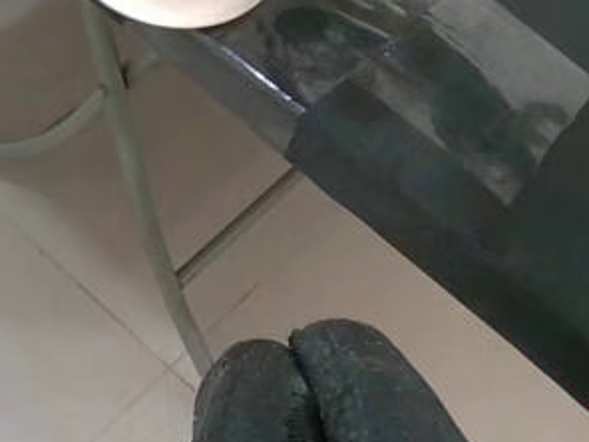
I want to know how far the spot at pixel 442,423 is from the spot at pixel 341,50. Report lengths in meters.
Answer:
It comes to 0.171 m.
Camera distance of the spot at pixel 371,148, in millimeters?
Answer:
About 219 mm from the camera.
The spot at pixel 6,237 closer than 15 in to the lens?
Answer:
No.
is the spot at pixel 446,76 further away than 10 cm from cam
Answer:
Yes.
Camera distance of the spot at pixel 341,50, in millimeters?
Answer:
It's 233 mm away.
